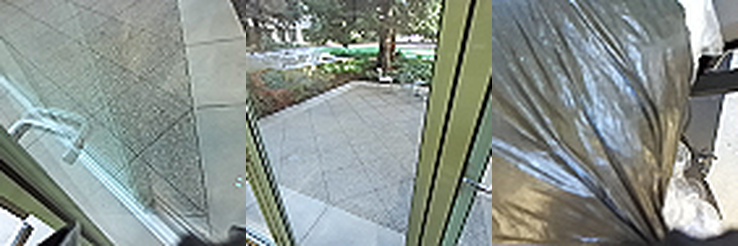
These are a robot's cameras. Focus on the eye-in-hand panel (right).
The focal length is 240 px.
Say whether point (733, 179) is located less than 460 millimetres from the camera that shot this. no
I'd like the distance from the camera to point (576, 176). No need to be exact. 120 millimetres
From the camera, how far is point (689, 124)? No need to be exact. 541 millimetres
